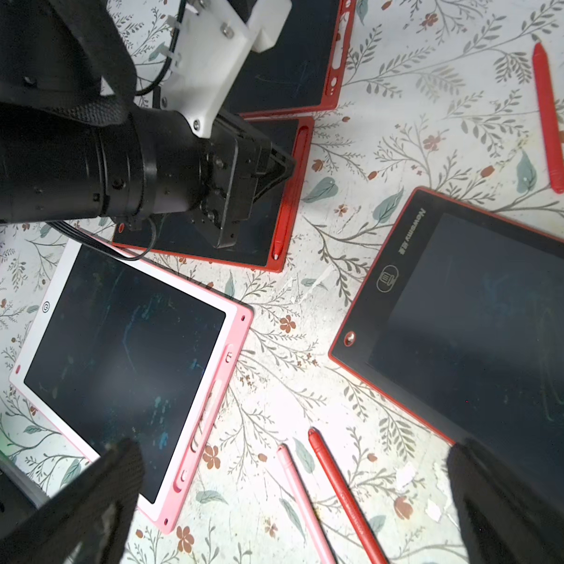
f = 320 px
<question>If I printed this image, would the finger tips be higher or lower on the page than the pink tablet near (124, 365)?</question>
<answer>In the image, the finger tips appear lower than the pink tablet near (124, 365).</answer>
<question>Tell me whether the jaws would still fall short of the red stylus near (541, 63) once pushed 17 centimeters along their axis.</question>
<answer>yes</answer>
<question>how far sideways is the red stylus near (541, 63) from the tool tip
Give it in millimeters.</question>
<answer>Roughly 178 millimeters to the right for the red stylus near (541, 63).</answer>
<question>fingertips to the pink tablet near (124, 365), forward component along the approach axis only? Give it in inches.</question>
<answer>7.2 inches more.</answer>
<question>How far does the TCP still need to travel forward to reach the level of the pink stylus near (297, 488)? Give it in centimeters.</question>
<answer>The pink stylus near (297, 488) is 8.1 centimeters ahead.</answer>
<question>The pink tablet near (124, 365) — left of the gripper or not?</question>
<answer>yes</answer>
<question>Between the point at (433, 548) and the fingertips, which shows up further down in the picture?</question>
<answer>In the picture, the point at (433, 548) appears further down.</answer>
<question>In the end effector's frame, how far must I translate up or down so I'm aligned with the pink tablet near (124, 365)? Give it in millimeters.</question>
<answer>For the arm to point straight at the pink tablet near (124, 365), its up/down shift in the end effector's frame is 127 millimeters down.</answer>
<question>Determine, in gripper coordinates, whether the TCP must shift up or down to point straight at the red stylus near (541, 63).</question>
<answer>In the gripper's own frame, pointing straight at the red stylus near (541, 63) requires the gripper to move up.</answer>
